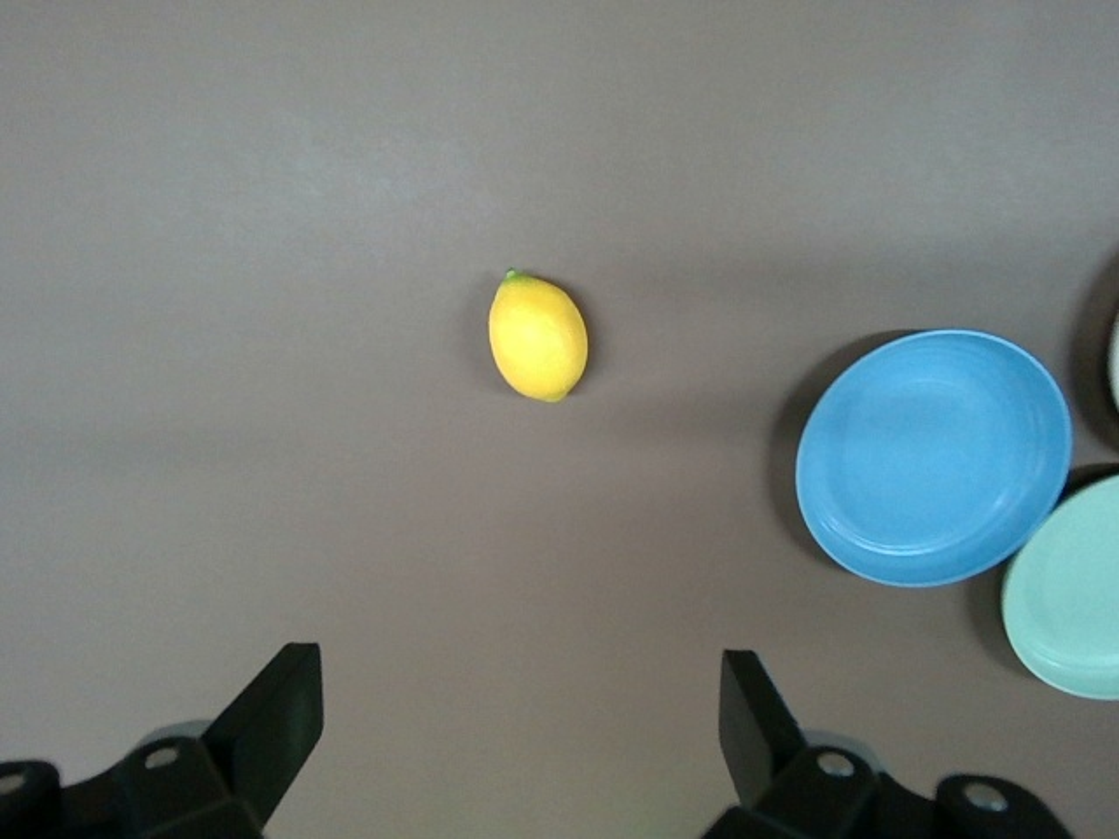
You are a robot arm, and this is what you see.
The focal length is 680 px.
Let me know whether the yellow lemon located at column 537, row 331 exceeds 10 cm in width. No.
